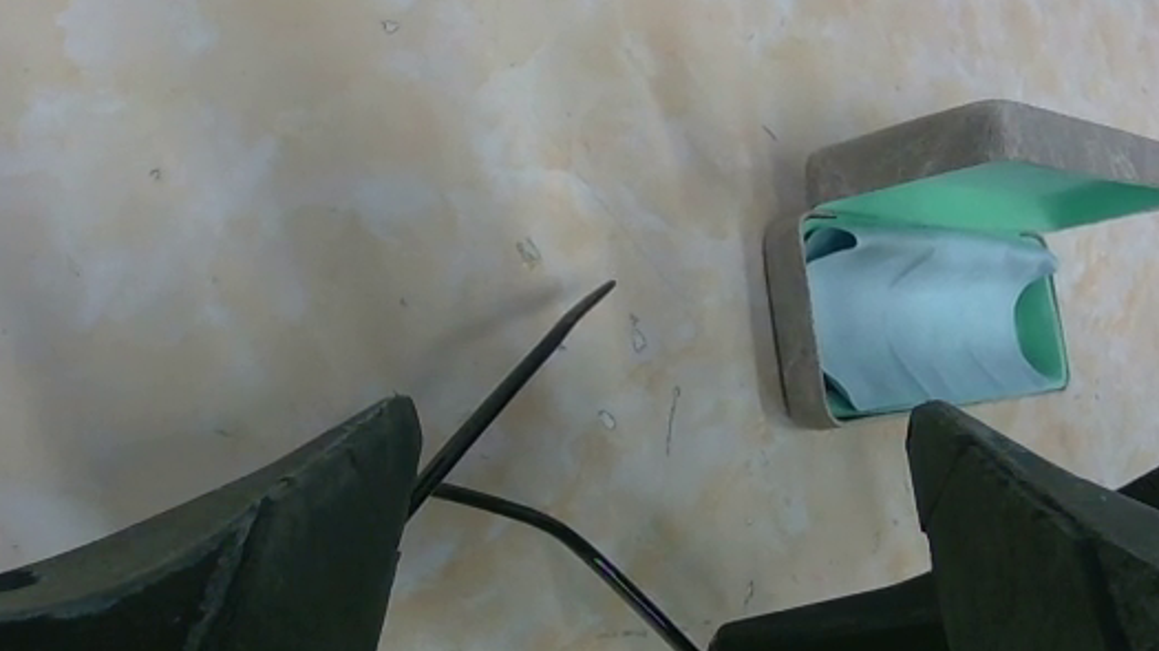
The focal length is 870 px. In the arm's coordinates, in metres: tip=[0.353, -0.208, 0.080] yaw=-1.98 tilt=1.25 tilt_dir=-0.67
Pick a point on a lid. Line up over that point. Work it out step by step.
Lid: at (983, 166)
Spot straight below the gripper: (491, 459)
Error right in the image: about 0.094 m
Error up in the image: about 0.073 m
Image right, in the arm's axes = (cos(yaw), sin(yaw)) = (cos(-1.98), sin(-1.98)) = (-0.398, -0.917)
Image up, in the arm's axes = (-sin(yaw), cos(yaw)) = (0.917, -0.398)
Move = error right * image right + error up * image up = 0.094 * (-0.398, -0.917) + 0.073 * (0.917, -0.398) = (0.030, -0.115) m
New position = tip + move = (0.353, -0.208) + (0.030, -0.115) = (0.383, -0.323) m
Distance to move = sqrt(0.030^2 + (-0.115)^2) = 0.119 m
Lined up to begin with (within 0.02 m)? 0.119 >= 0.02, so no
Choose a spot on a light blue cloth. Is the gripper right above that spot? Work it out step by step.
Light blue cloth: at (915, 305)
Spot straight below the gripper: (491, 459)
Error right in the image: about 0.160 m
Error up in the image: about 0.066 m
Image right, in the arm's axes = (cos(yaw), sin(yaw)) = (cos(-1.98), sin(-1.98)) = (-0.398, -0.917)
Image up, in the arm's axes = (-sin(yaw), cos(yaw)) = (0.917, -0.398)
Move = error right * image right + error up * image up = 0.160 * (-0.398, -0.917) + 0.066 * (0.917, -0.398) = (-0.003, -0.173) m
New position = tip + move = (0.353, -0.208) + (-0.003, -0.173) = (0.350, -0.381) m
Distance to move = sqrt((-0.003)^2 + (-0.173)^2) = 0.173 m
Lined up (within 0.02 m)? 0.173 >= 0.02, so no
